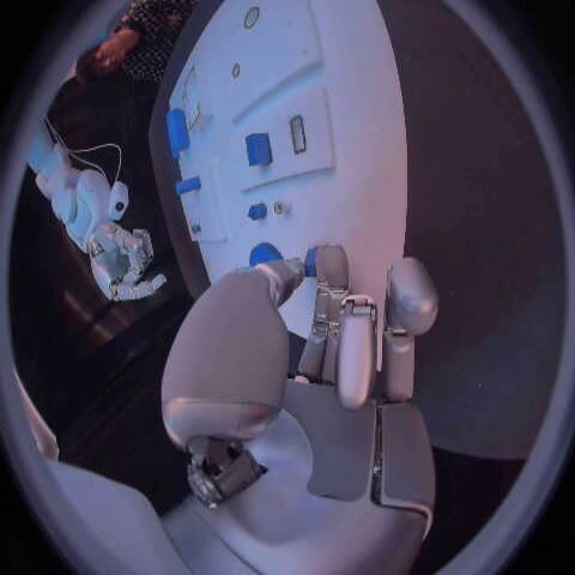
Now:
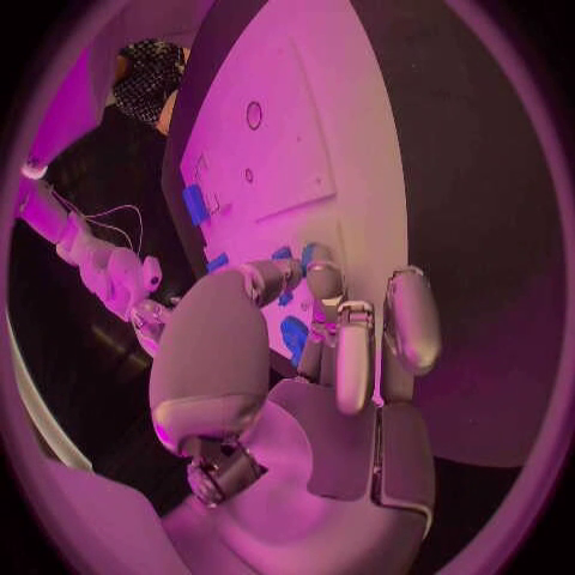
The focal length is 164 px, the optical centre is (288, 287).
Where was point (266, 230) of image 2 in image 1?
[244, 125]
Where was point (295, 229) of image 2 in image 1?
[276, 110]
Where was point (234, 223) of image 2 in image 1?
[212, 134]
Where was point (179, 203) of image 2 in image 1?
[162, 144]
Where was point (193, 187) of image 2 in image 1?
[177, 111]
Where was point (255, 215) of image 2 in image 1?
[236, 110]
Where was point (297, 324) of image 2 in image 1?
[268, 246]
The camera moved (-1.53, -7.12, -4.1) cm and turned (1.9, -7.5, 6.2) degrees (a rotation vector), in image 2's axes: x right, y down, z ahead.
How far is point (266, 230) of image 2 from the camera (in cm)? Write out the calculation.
In image 1: (244, 125)
Lens distortion: too large to triangulate
Estimated depth ≈ 18.3 cm
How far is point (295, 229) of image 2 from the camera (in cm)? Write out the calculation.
In image 1: (276, 110)
Lens distortion: too large to triangulate
Estimated depth ≈ 15.4 cm
